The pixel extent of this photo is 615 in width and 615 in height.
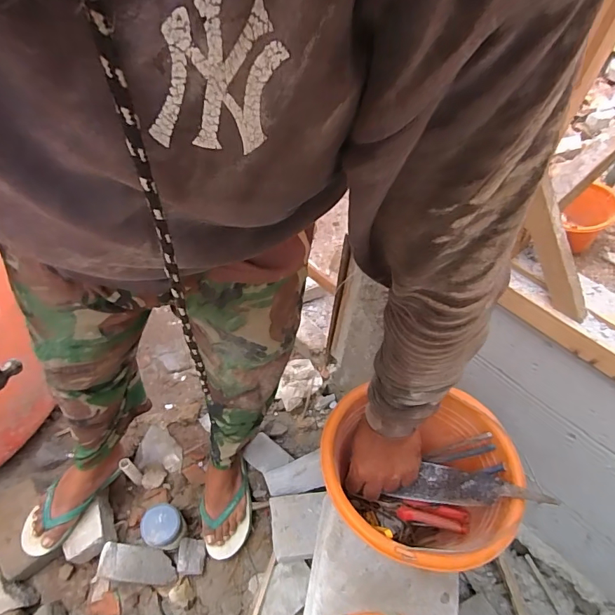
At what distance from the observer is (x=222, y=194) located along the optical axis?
0.811 ft

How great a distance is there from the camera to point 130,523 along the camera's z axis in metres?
1.085

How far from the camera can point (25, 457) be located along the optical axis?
1.150m

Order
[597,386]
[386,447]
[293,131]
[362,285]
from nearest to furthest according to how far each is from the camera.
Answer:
[293,131] → [386,447] → [597,386] → [362,285]

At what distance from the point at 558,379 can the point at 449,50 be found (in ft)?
2.207

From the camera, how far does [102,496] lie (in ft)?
3.516

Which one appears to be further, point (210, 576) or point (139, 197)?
point (210, 576)

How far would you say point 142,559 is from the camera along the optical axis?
98.9 cm

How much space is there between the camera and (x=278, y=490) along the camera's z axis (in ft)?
3.525

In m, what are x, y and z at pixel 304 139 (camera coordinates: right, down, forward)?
(-0.002, -0.079, 0.214)

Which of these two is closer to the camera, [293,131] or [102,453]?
[293,131]

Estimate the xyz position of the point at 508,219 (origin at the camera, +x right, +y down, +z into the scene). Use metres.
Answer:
(0.124, -0.052, 0.279)

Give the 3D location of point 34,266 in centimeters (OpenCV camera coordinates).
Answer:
(-34.5, -4.8, 54.0)

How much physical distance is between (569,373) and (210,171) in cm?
66.8

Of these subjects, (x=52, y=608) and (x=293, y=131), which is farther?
(x=52, y=608)

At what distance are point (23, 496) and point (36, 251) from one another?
40.11 inches

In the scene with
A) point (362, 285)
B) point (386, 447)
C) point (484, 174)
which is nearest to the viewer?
point (484, 174)

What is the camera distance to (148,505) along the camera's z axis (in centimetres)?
110.2

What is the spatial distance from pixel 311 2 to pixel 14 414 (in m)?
1.224

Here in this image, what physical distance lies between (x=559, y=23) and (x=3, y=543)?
133.7 centimetres

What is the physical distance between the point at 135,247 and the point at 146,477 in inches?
39.71

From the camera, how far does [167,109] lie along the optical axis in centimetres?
19.5

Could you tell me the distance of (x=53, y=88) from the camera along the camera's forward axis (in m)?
0.182
